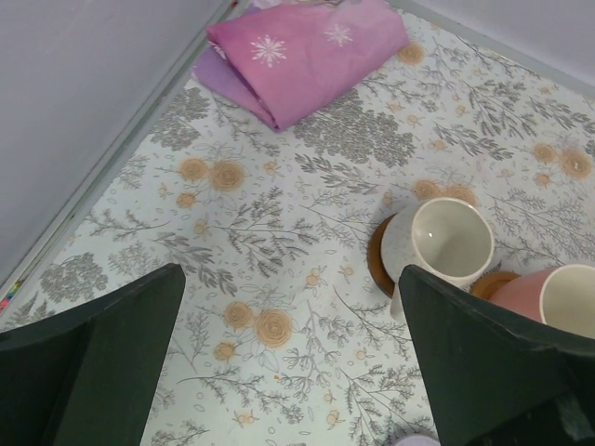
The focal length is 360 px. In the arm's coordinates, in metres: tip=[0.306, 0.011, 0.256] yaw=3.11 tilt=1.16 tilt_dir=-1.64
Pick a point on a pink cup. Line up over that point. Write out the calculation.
Pink cup: pixel (552, 296)
Spot straight below the gripper: (276, 310)
Error right in the image ≈ 0.272 m
Error up in the image ≈ 0.009 m
Image right, in the arm's axes = (cos(yaw), sin(yaw)) = (cos(3.11), sin(3.11)) = (-1.000, 0.032)
Image up, in the arm's axes = (-sin(yaw), cos(yaw)) = (-0.032, -1.000)
Move = error right · image right + error up · image up = 0.272 · (-1.000, 0.032) + 0.009 · (-0.032, -1.000) = (-0.272, 0.000) m
New position = tip + move = (0.306, 0.011) + (-0.272, 0.000) = (0.034, 0.011) m
Length of the move = √((-0.272)² + 0.000²) = 0.272 m
Lined up before the move (within 0.02 m)? 0.272 ≥ 0.02, so no
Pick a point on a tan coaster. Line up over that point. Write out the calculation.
Tan coaster: pixel (383, 281)
Spot straight below the gripper: (276, 310)
Error right in the image ≈ 0.115 m
Error up in the image ≈ 0.031 m
Image right, in the arm's axes = (cos(yaw), sin(yaw)) = (cos(3.11), sin(3.11)) = (-1.000, 0.032)
Image up, in the arm's axes = (-sin(yaw), cos(yaw)) = (-0.032, -1.000)
Move = error right · image right + error up · image up = 0.115 · (-1.000, 0.032) + 0.031 · (-0.032, -1.000) = (-0.116, -0.027) m
New position = tip + move = (0.306, 0.011) + (-0.116, -0.027) = (0.190, -0.016) m
Length of the move = √((-0.116)² + (-0.027)²) = 0.119 m
Lined up before the move (within 0.02 m)? 0.119 ≥ 0.02, so no
